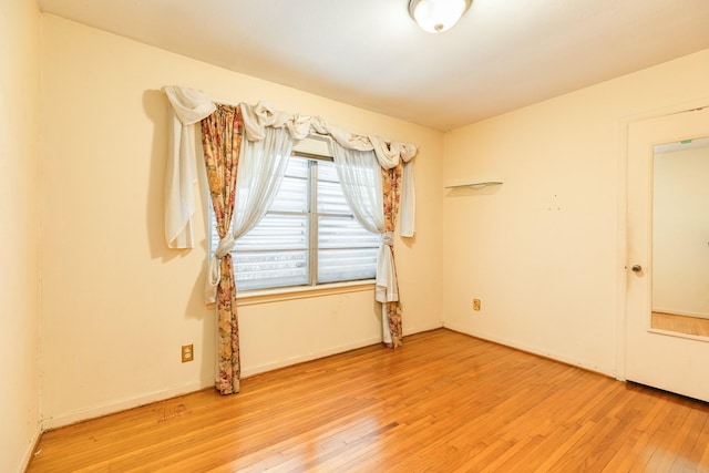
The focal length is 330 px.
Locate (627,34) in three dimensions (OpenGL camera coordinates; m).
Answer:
(1.72, 1.27, -2.05)

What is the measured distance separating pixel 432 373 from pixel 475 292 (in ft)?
4.38

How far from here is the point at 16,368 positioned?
1.52 metres

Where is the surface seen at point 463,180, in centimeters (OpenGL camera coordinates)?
(128, 66, -383)

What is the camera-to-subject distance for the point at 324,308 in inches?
121

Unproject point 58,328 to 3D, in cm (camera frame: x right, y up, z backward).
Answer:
(-177, -55, -195)

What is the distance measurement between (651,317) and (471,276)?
159 centimetres

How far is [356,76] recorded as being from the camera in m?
2.64

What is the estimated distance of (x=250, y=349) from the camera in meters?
2.66

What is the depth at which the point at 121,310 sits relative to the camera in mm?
2133

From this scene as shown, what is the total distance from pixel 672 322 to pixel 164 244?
373 centimetres

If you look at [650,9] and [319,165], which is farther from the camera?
[319,165]

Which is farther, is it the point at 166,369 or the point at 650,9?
the point at 166,369

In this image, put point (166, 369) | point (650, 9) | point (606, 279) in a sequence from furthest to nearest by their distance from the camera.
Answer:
point (606, 279) → point (166, 369) → point (650, 9)

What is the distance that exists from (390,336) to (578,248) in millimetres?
1916

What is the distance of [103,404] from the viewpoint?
207 cm

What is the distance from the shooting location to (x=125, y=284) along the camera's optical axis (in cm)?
214

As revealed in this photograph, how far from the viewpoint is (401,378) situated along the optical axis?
2.66m

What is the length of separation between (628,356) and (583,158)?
1.65m

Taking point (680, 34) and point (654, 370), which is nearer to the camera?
point (680, 34)

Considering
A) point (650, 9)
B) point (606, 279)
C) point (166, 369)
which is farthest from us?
point (606, 279)

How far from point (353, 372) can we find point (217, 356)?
3.60ft

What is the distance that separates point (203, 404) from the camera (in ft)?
7.27
